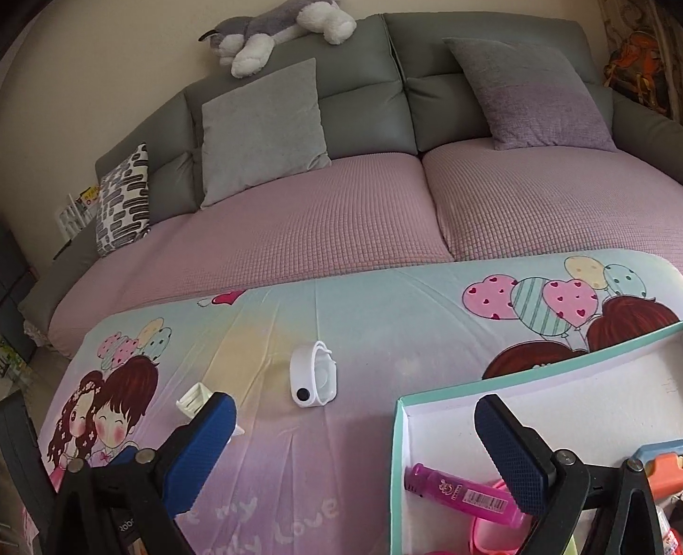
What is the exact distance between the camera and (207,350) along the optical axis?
0.305 metres

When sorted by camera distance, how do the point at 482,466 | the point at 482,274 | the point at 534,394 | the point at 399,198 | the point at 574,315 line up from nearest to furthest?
the point at 482,466
the point at 534,394
the point at 574,315
the point at 482,274
the point at 399,198

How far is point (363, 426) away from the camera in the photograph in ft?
0.637

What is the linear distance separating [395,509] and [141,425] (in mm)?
293

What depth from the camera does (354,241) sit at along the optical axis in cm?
41.6

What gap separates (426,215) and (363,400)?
34.1 centimetres

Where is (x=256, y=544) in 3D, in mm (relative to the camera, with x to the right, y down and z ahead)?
(-66, 190, 135)

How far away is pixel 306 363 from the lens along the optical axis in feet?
0.665

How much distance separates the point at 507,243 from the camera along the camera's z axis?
34.4cm

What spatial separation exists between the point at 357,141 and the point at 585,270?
693mm

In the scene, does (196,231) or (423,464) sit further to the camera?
(196,231)

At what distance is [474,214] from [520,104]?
0.422 meters

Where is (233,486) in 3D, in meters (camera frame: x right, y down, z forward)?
(-0.091, 0.165, 0.177)

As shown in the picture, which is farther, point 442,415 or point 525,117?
point 525,117

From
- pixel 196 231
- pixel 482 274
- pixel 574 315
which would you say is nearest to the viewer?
pixel 574 315

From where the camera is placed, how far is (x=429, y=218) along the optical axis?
458mm

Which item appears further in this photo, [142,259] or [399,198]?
[142,259]

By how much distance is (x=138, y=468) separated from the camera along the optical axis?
0.175ft

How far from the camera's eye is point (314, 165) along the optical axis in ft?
2.335

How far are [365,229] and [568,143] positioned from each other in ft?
1.999

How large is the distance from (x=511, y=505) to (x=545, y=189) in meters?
0.455

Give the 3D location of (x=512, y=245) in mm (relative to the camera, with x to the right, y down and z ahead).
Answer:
(229, -50, 341)

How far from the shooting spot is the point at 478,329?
8.96 inches
